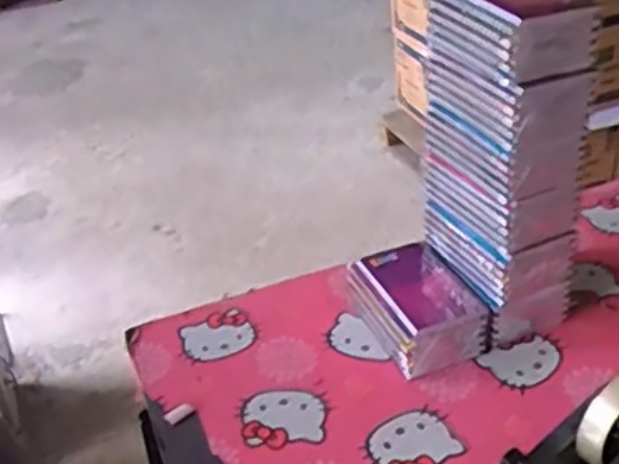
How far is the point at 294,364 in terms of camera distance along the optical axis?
82.7 centimetres

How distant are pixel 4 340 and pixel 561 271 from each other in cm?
192.7

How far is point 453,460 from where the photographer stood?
723 millimetres

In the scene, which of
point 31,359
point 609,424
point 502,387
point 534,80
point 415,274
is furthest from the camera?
point 31,359

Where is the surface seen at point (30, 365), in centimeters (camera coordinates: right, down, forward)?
(-75.8, 36.2, 215.4)

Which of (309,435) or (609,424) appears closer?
(609,424)

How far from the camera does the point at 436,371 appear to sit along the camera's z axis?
31.94 inches

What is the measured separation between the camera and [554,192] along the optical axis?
763 millimetres

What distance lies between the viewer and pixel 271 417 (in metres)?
0.774

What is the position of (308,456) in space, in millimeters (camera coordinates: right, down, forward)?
(-2, 204, 734)

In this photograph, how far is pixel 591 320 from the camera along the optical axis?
2.819 ft

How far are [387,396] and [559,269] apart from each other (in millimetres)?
218

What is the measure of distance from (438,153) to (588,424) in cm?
31.5

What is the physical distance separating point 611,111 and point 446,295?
5.607 ft

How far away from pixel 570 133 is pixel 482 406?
26.9cm

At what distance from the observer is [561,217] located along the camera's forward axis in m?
0.784

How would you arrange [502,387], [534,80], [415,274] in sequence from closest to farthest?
[534,80], [502,387], [415,274]

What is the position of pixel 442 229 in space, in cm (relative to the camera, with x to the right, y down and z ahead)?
(14.4, -0.2, 87.7)

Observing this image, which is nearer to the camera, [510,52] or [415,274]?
[510,52]

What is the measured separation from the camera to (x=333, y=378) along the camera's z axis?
817 millimetres

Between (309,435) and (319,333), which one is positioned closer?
(309,435)

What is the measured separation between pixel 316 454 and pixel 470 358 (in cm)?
19.6

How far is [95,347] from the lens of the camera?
2267 mm
